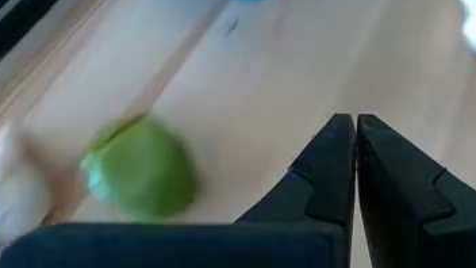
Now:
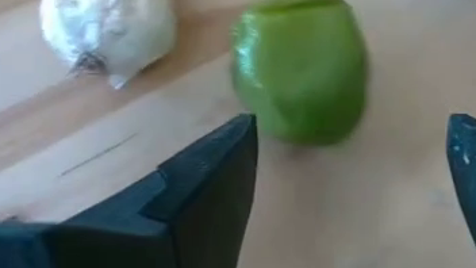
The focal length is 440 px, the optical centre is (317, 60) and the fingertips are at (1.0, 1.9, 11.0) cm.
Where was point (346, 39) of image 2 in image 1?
[159, 139]
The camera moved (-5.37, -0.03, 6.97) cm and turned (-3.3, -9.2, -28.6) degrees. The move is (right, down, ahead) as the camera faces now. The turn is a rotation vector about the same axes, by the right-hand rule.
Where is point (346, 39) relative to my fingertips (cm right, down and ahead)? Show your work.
Match in image 1: (159, 139)
Lens distortion: small
Corrected for the turn = (159, 139) rotated by (3.3, 9.2, 28.6) degrees = (222, 47)
Parallax in x = 222 - 346 = -124 px
Pixels from centre = 222 - 317 = -95 px
Depth = (focal length * move right - pixels from centre * move ahead) / parallax = (440 * (-5.37) - (-95) * 6.97) / (-124) = (-2362.8 - (-662.15)) / (-124) = -1700.65 / (-124) = 13.7 cm
Right of the camera = (x - centre x) * depth / focal length = (346 - 317) * 13.7 / 440 = 0.9 cm
Down from the camera = (y - centre y) * depth / focal length = (39 - 60) * 13.7 / 440 = -0.7 cm
From the fingertips = (right, down, depth) - fingertips = (0.9, -0.7, 13.7) - (1.0, 1.9, 11.0) = (-0.1, -2.6, 2.7) cm
Between the fingers? no
